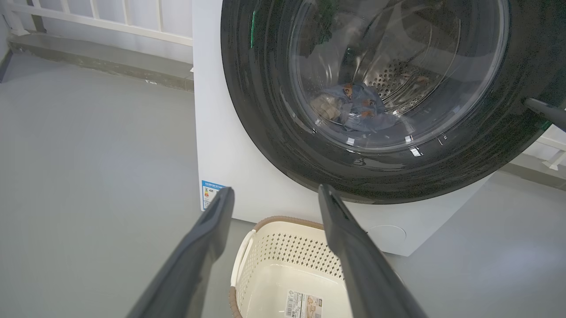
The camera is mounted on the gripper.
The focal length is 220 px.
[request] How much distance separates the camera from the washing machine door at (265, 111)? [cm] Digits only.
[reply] 34.0
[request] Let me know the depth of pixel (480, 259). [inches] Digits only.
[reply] 23.6
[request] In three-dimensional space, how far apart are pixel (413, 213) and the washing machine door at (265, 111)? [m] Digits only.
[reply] 0.387
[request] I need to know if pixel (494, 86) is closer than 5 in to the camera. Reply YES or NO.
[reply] NO
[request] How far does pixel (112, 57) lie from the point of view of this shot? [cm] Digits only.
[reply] 102.7
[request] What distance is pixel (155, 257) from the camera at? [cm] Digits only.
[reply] 45.5
